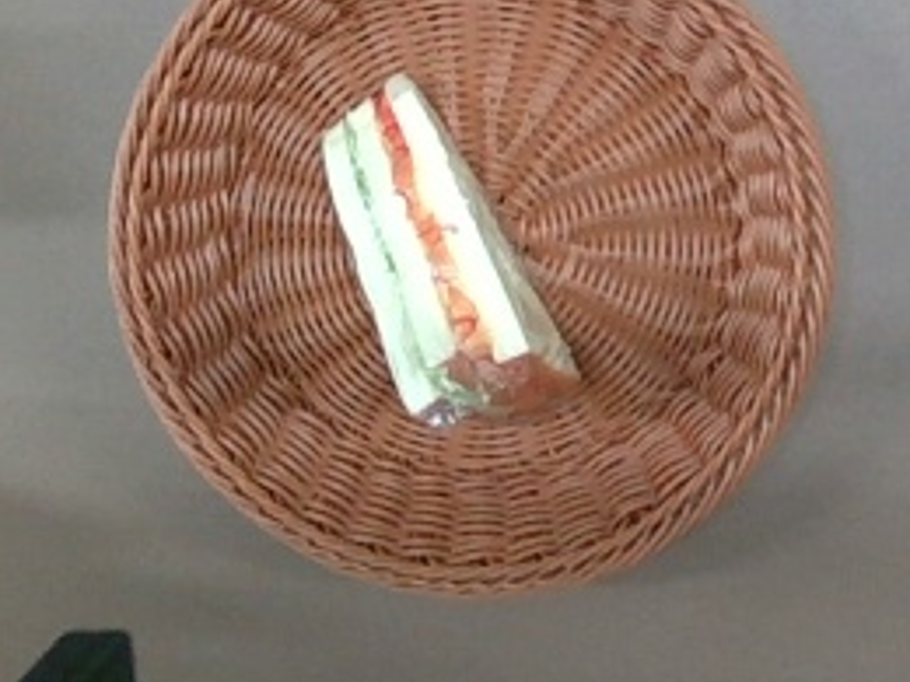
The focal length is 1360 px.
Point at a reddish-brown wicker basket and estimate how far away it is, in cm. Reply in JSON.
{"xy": [673, 64], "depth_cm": 57.7}
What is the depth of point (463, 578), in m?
0.562
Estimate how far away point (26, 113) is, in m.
0.593
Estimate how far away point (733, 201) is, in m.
0.583
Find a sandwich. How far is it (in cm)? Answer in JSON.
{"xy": [439, 253], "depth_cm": 50.7}
